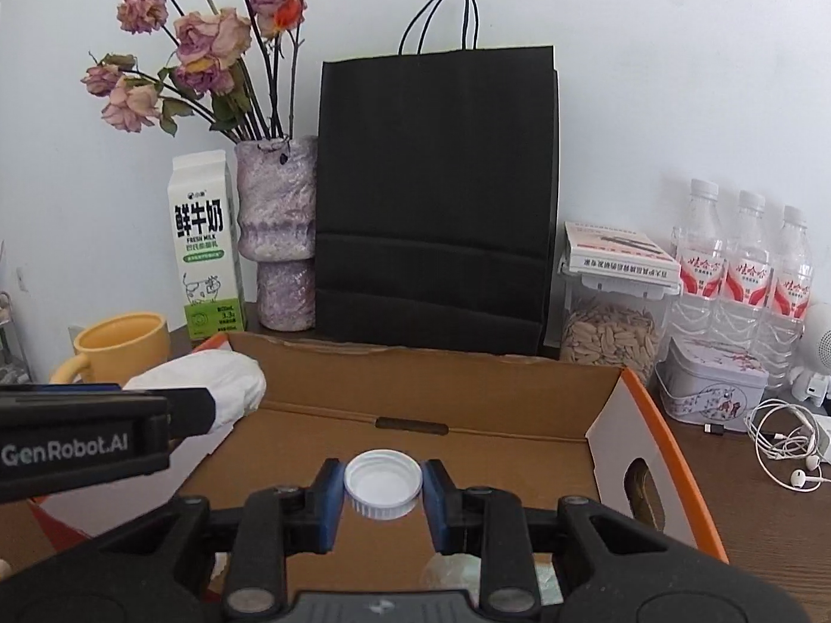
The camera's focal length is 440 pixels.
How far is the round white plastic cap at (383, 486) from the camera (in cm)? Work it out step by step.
Physical span ~ 2.1 cm
Edges: (383, 449), (383, 521)
Apparent span = 521 - 449 = 72 px
Distance from the camera = focal length * physical span / apparent span = 440 * 2.1 / 72 = 12.8 cm
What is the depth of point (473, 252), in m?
0.41
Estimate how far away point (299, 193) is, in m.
0.47
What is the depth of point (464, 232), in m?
0.41
